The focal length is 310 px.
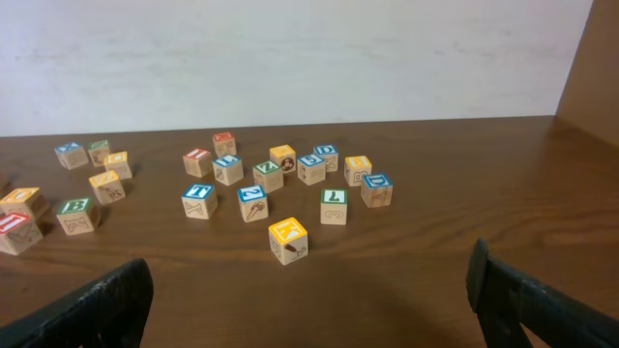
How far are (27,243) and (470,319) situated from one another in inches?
17.64

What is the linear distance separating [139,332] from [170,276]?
24.2 cm

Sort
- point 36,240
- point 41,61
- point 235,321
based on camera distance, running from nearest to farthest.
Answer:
point 235,321 < point 36,240 < point 41,61

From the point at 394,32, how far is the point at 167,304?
21.04 inches

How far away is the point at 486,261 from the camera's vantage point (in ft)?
0.285

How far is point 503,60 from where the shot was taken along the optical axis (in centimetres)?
59.1

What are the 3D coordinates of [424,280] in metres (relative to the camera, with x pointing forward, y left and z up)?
(0.294, -0.110, -0.102)

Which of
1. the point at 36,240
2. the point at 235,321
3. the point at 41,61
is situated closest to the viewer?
the point at 235,321

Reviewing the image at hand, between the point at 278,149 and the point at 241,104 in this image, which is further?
the point at 241,104

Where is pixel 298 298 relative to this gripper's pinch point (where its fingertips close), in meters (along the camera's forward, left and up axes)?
(0.184, 0.007, -0.077)

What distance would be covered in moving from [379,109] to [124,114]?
19.23 inches

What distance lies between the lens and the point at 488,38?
1.867 feet

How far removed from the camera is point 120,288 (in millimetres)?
77

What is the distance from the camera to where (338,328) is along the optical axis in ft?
0.833

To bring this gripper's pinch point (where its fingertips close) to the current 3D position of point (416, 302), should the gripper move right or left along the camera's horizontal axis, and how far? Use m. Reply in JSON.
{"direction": "right", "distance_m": 0.097}

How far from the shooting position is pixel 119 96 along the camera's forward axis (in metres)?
0.569

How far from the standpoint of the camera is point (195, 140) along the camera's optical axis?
564 mm

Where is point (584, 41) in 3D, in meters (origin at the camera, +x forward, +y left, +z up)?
(0.579, -0.517, 0.245)

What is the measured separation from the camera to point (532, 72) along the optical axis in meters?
0.608

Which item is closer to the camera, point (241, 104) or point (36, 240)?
point (36, 240)

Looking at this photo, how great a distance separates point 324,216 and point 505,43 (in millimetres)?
501

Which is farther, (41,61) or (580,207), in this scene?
(41,61)

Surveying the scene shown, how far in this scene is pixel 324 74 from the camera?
57.8 centimetres

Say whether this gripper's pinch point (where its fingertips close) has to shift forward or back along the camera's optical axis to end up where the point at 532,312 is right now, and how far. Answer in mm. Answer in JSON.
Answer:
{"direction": "back", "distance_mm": 25}

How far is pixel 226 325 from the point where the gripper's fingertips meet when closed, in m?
0.199

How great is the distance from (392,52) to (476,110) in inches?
8.80

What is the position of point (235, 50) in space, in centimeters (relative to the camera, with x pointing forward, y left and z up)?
(54.6, 12.4, 21.3)
